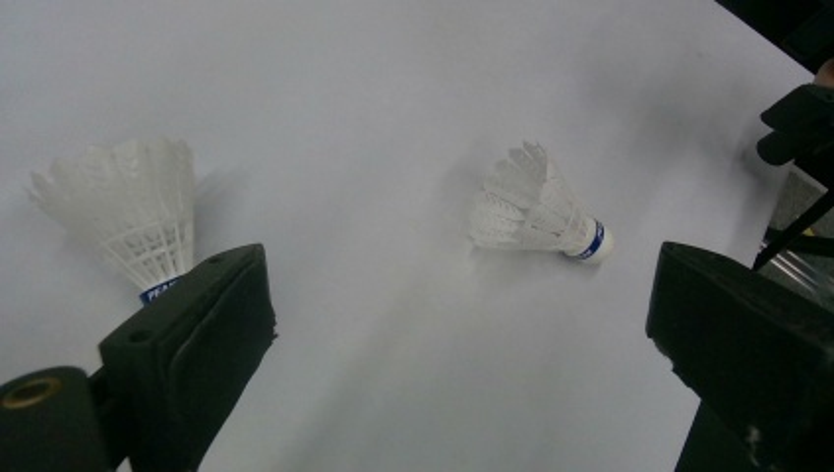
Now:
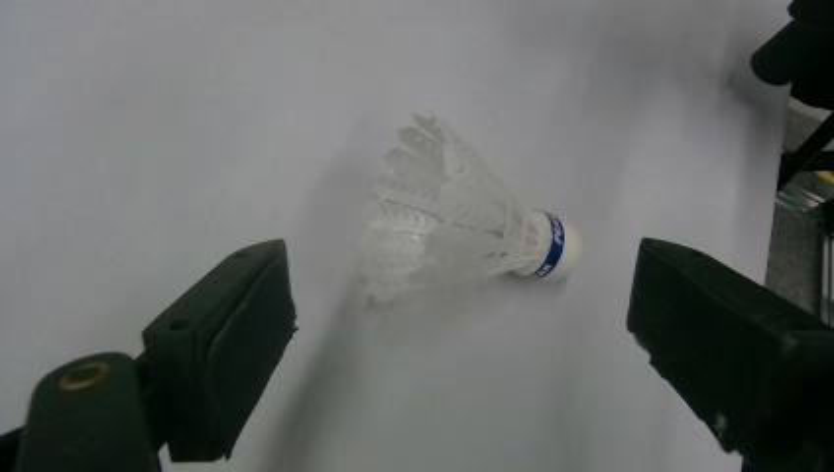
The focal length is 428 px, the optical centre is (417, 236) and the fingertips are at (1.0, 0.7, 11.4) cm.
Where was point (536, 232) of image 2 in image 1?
[586, 228]
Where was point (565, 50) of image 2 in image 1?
[622, 113]
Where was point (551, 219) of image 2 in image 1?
[597, 222]
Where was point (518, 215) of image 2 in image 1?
[578, 213]
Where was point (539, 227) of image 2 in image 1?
[589, 225]
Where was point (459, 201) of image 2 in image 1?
[538, 203]
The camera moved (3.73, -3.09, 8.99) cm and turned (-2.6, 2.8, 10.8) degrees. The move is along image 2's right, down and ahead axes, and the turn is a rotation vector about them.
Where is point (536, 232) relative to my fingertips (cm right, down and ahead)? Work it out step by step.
Same point in image 1: (586, 228)
Lens distortion: small
Corrected for the turn = (586, 228) rotated by (2.6, -2.8, -10.8) degrees = (557, 180)
Disparity in y = 180 - 232 = -52 px
Pixels from centre = 180 - 236 = -56 px
Depth = (focal length × move down - pixels from centre × move ahead) / disparity = (428 × (-3.09) - (-56) × 8.99) / (-52) = (-1322.52 - (-503.44)) / (-52) = -819.08 / (-52) = 15.8 cm
Right of the camera = (x - centre x) × depth / focal length = (536 - 417) × 15.8 / 428 = 4.4 cm
Down from the camera = (y - centre y) × depth / focal length = (232 - 236) × 15.8 / 428 = -0.1 cm
From the fingertips = (right, down, depth) - fingertips = (4.4, -0.1, 15.8) - (1.0, 0.7, 11.4) = (3.4, -0.8, 4.4) cm
Is that point where the fingertips would close? no
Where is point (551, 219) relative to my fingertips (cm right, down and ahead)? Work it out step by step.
Same point in image 1: (597, 222)
Lens distortion: small
Corrected for the turn = (597, 222) rotated by (2.6, -2.8, -10.8) degrees = (566, 172)
Disparity in y = 172 - 219 = -47 px
Pixels from centre = 172 - 236 = -64 px
Depth = (focal length × move down - pixels from centre × move ahead) / disparity = (428 × (-3.09) - (-64) × 8.99) / (-47) = (-1322.52 - (-575.36)) / (-47) = -747.16 / (-47) = 15.9 cm
Right of the camera = (x - centre x) × depth / focal length = (551 - 417) × 15.9 / 428 = 5.0 cm
Down from the camera = (y - centre y) × depth / focal length = (219 - 236) × 15.9 / 428 = -0.6 cm
From the fingertips = (right, down, depth) - fingertips = (5.0, -0.6, 15.9) - (1.0, 0.7, 11.4) = (4.0, -1.3, 4.5) cm
Is that point where the fingertips would close? no
